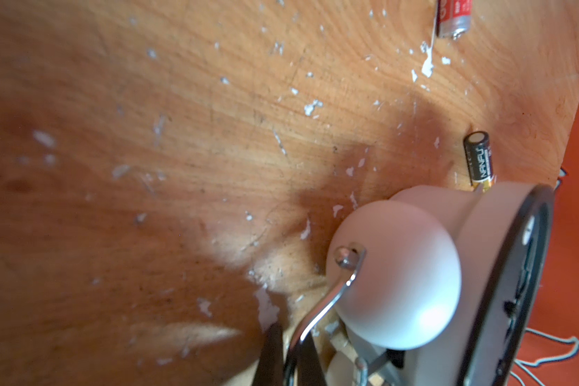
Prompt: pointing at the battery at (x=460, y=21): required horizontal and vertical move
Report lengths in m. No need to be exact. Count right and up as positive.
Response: (+0.08, +0.11)

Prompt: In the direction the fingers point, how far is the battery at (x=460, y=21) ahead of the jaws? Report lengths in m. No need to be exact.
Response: 0.08

